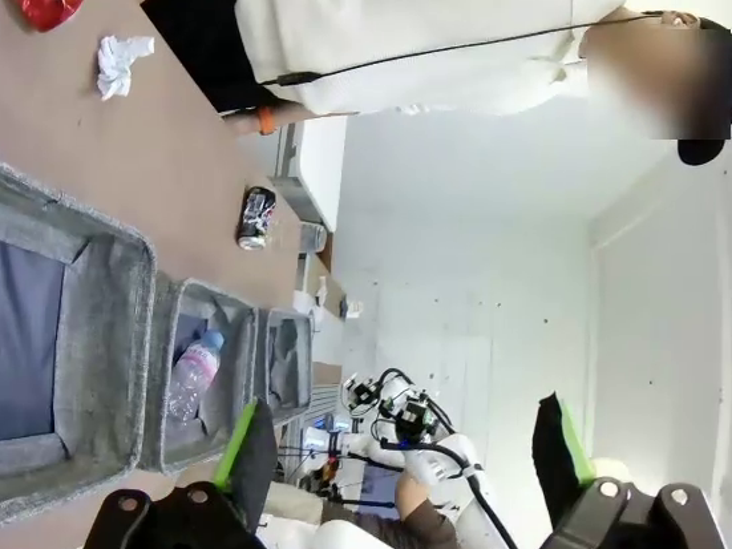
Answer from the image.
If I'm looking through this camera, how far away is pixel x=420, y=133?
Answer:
Approx. 294.7 cm.
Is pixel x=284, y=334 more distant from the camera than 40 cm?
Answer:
Yes.
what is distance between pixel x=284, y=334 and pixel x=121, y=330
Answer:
Approx. 66.8 cm.
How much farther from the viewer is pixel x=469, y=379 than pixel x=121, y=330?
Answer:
Approx. 322.8 cm.
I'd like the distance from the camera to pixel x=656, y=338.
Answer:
Approx. 256.9 cm.
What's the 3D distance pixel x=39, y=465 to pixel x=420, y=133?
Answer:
Approx. 288.8 cm.
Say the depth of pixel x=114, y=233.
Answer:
Approx. 38.2 cm.
